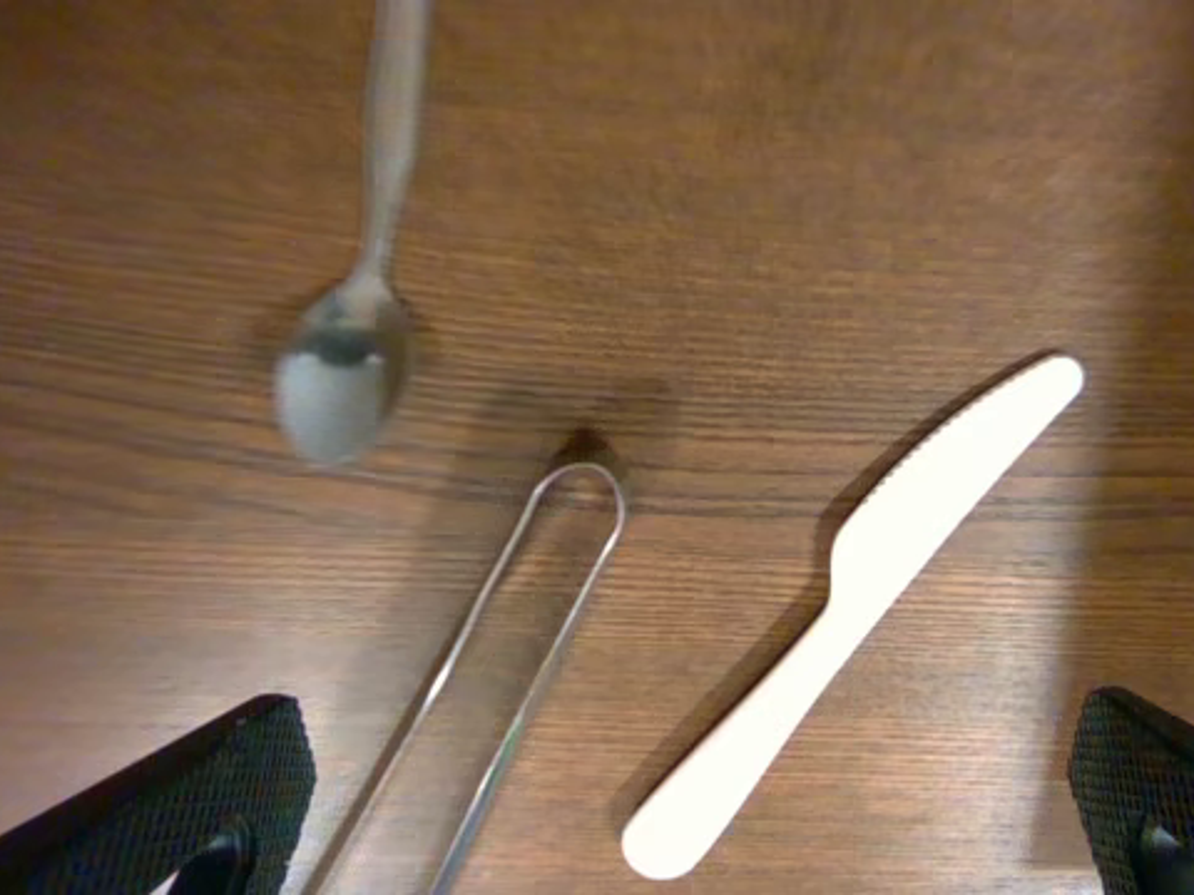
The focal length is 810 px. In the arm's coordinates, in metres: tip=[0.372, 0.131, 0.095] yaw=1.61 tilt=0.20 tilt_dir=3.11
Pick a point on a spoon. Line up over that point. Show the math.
Spoon: at (342, 364)
Spot straight below the gripper: (688, 474)
Error right in the image ≈ -0.081 m
Error up in the image ≈ 0.028 m
Image right, in the arm's axes = (cos(yaw), sin(yaw)) = (cos(1.61), sin(1.61)) = (-0.039, 0.999)
Image up, in the arm's axes = (-sin(yaw), cos(yaw)) = (-0.999, -0.039)
Move = error right * image right + error up * image up = -0.081 * (-0.039, 0.999) + 0.028 * (-0.999, -0.039) = (-0.025, -0.082) m
Goal = tip + move = (0.372, 0.131) + (-0.025, -0.082) = (0.347, 0.049) m
Distance to move = sqrt((-0.025)^2 + (-0.082)^2) = 0.086 m
Lined up before the move (within 0.02 m)? 0.086 >= 0.02, so no
